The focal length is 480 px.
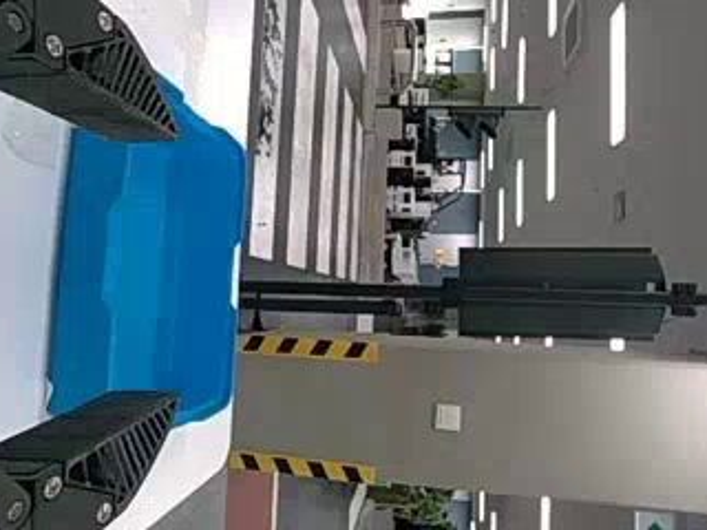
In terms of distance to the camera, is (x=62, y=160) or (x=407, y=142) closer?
(x=62, y=160)

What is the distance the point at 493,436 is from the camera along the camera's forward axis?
2389mm

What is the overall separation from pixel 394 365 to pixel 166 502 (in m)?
1.953

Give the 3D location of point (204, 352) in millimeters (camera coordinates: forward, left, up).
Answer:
(579, 180, -106)

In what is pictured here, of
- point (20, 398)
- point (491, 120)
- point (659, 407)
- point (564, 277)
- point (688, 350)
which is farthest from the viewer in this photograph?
point (491, 120)

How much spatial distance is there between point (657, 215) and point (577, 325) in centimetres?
239.1

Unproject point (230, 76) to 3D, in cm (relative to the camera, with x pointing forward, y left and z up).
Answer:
(72.9, 18.8, 29.0)

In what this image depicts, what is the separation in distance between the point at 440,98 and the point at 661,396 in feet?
18.927

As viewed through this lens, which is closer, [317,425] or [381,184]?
[317,425]

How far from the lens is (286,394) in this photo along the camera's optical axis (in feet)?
8.400

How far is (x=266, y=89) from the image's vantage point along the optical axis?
2970 millimetres

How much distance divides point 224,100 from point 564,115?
6415 millimetres

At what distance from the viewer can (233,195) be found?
59.6 centimetres

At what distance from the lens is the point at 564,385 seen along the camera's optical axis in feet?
7.729

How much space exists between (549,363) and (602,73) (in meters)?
3.837

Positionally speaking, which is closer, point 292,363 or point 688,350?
point 292,363

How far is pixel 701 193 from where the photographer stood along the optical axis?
3.003 m

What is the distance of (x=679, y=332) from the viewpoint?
3181 mm

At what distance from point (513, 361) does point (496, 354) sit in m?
0.091

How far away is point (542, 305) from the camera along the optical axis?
1.726 m

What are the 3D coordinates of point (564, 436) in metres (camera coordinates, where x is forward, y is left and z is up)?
(2.339, -1.028, -0.836)

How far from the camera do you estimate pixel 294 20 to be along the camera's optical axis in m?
3.413

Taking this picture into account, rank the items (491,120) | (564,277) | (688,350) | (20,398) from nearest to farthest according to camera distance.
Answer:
(20,398) → (564,277) → (688,350) → (491,120)
